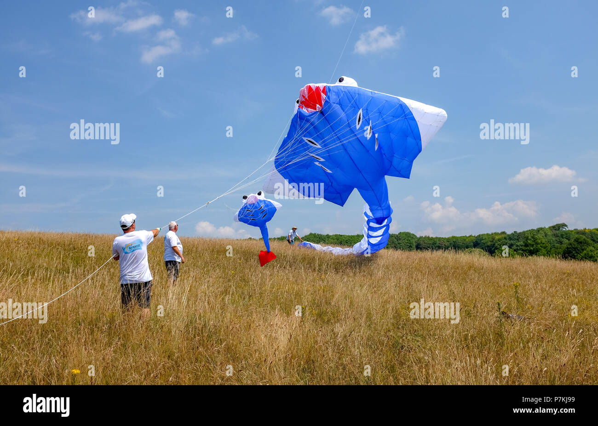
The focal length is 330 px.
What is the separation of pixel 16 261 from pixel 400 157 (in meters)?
10.9

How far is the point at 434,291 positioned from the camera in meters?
7.20

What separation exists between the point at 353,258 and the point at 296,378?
9.52 meters

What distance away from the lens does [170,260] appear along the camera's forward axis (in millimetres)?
7816

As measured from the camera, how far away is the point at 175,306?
5.37 metres

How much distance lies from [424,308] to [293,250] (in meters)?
9.37

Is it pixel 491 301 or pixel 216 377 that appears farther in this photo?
pixel 491 301

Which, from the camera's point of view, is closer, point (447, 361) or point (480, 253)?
point (447, 361)

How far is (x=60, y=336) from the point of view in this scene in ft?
15.0

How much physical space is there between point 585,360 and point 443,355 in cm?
179

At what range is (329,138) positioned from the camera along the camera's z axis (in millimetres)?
9461

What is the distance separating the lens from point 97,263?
980 centimetres

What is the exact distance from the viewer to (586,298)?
25.9ft

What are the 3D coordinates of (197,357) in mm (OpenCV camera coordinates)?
(-1241, 1772, 4090)

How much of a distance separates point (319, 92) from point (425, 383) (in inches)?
295

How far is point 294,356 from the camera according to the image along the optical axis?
13.4 feet

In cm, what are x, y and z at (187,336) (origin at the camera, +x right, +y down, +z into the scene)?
(-151, 168, 454)

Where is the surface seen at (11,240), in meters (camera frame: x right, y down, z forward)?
(-9.52, 0.92, 11.09)

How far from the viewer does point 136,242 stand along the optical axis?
5309 millimetres

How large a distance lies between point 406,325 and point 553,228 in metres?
24.6

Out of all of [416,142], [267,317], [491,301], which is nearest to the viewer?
[267,317]
